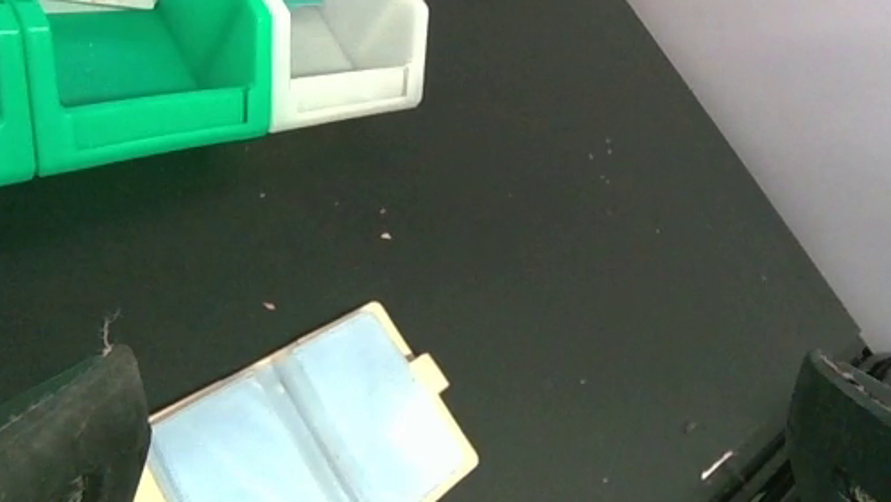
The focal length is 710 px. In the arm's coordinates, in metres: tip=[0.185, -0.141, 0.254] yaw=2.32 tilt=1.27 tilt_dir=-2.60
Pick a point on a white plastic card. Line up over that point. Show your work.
White plastic card: pixel (296, 465)
Spot straight below the gripper: below the image
Error right in the image ≈ 0.067 m
Error up in the image ≈ 0.076 m
Image right, in the arm's axes = (cos(yaw), sin(yaw)) = (cos(2.32), sin(2.32)) = (-0.681, 0.732)
Image up, in the arm's axes = (-sin(yaw), cos(yaw)) = (-0.732, -0.681)
Move = error right × image right + error up × image up = 0.067 × (-0.681, 0.732) + 0.076 × (-0.732, -0.681) = (-0.101, -0.003) m
Goal = tip + move = (0.185, -0.141) + (-0.101, -0.003) = (0.084, -0.144) m
Distance to move = √((-0.101)² + (-0.003)²) = 0.101 m
Lined up to begin with (within 0.02 m)? 0.101 ≥ 0.02, so no
